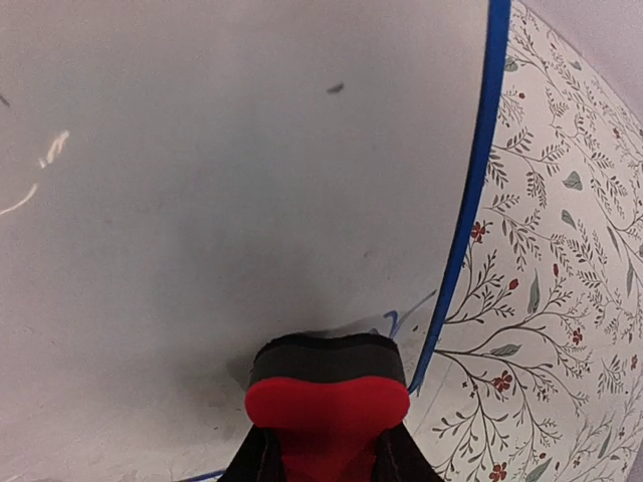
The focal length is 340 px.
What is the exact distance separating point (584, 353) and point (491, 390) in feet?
0.363

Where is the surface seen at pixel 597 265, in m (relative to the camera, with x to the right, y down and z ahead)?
(0.244, 0.024, 0.237)

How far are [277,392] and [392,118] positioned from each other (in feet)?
0.196

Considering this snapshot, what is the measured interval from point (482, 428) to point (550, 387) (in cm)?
7.1

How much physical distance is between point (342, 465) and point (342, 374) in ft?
0.099

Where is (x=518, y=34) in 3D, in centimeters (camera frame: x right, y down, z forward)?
(19.7, -20.6, 26.3)

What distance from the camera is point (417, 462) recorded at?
2.40 inches

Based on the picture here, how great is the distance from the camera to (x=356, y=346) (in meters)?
0.079

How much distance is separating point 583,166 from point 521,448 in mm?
251

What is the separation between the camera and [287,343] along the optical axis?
0.080 metres

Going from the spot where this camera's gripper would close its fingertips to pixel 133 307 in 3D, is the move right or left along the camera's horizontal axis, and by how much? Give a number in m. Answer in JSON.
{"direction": "left", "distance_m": 0.039}

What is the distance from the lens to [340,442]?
73 mm

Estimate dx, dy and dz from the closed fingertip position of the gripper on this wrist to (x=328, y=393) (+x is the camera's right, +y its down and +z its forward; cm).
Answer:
(0.0, -1.9, -2.4)

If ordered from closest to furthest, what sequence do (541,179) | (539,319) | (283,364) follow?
(283,364) < (539,319) < (541,179)

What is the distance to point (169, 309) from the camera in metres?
0.064

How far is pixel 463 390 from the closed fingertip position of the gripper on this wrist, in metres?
0.140

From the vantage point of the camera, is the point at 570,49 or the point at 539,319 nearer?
the point at 539,319

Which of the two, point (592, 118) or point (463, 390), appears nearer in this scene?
point (463, 390)

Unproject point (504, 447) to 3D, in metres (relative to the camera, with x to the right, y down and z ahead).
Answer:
(0.132, 0.151, 0.193)

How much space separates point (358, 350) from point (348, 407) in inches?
0.54

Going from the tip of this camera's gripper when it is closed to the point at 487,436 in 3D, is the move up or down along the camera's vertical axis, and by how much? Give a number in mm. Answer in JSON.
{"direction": "down", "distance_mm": 84}

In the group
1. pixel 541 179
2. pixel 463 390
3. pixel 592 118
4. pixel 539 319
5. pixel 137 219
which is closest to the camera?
pixel 137 219

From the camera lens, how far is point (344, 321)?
0.277ft

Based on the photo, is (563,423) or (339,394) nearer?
(339,394)

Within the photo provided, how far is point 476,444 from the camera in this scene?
0.189 metres

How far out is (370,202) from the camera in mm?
65

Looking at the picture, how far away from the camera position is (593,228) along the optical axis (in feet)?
0.796
